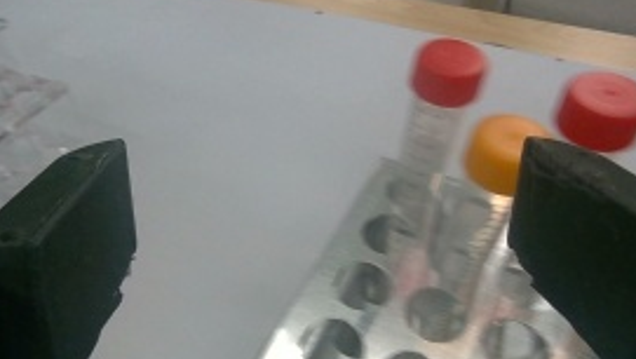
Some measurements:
Q: Between the tubes at (437, 144) and the surface at (17, 1), what's the distance?
A: about 49.2 centimeters
Q: What is the distance between the camera and the surface at (17, 1)?
A: about 48.4 centimeters
Q: Depth estimate for the tubes at (437, 144), please.
A: about 16.5 centimeters
Q: What's the range from the camera to the surface at (52, 73)?
A: about 38.8 centimeters
